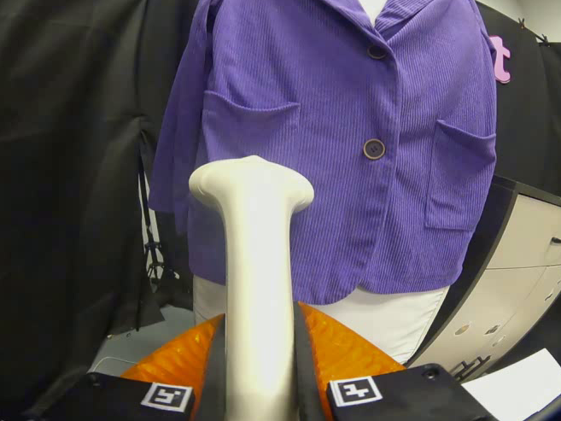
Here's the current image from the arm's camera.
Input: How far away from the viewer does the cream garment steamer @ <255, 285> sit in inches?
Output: 4.9 inches
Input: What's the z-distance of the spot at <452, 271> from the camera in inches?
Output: 12.9 inches
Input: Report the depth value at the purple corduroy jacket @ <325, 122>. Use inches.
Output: 10.9 inches
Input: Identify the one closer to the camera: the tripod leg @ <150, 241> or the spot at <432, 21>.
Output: The spot at <432, 21>
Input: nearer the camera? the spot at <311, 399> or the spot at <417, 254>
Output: The spot at <311, 399>
